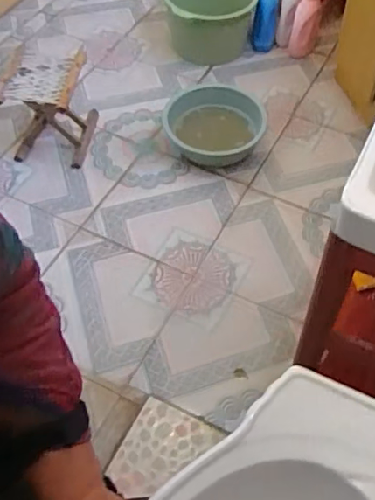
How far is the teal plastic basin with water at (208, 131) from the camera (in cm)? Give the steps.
Edge pixels: (162, 124), (267, 124)
True span ≈ 36.5 cm
Apparent span = 267 - 162 = 105 px
Focal length ≈ 540 px
Depth = focal length × true span / apparent span = 540 × 36.5 / 105 = 187.7 cm
